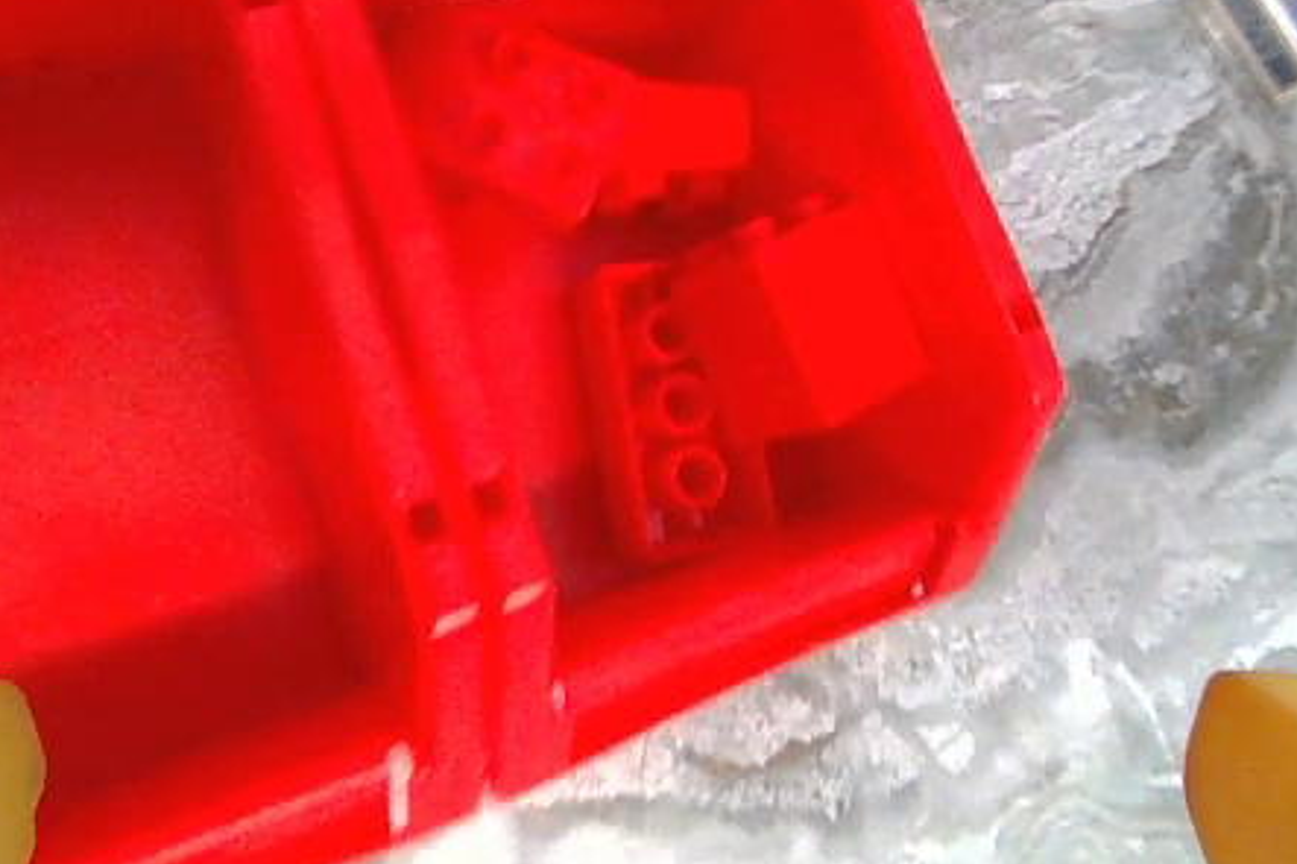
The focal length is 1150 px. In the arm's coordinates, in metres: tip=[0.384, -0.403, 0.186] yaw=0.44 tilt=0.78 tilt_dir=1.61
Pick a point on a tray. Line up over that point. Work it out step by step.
Tray: at (344, 338)
Where the gripper would land: (333, 664)
Gap right in the picture ≈ -0.011 m
Gap up in the picture ≈ 0.051 m
Picture right, in the arm's axes = (cos(yaw), sin(yaw)) = (cos(0.44), sin(0.44)) = (0.905, 0.426)
Picture up, in the arm's axes = (-sin(yaw), cos(yaw)) = (-0.426, 0.905)
Move = gap right * picture right + gap up * picture up = -0.011 * (0.905, 0.426) + 0.051 * (-0.426, 0.905) = (-0.032, 0.041) m
Goal = tip + move = (0.384, -0.403) + (-0.032, 0.041) = (0.352, -0.362) m
Distance to move = sqrt((-0.032)^2 + 0.041^2) = 0.052 m
Lined up to begin with (within 0.02 m)? 0.052 >= 0.02, so no
